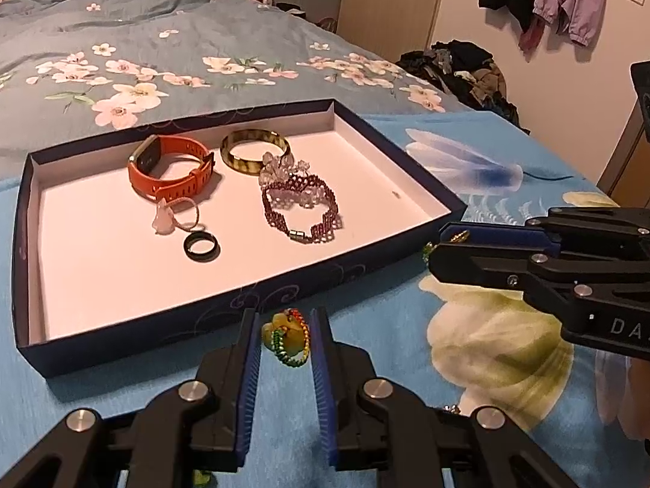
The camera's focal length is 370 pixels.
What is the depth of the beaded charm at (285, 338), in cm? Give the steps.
Actual size ≈ 1.9 cm
Endpoints: (285, 309), (285, 365)
Size in pixels = 365 − 309 = 56 px
Depth = focal length × actual size / size in pixels = 370 × 1.9 / 56 = 12.6 cm
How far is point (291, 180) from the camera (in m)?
0.279
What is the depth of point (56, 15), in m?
1.029
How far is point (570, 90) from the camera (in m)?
1.137
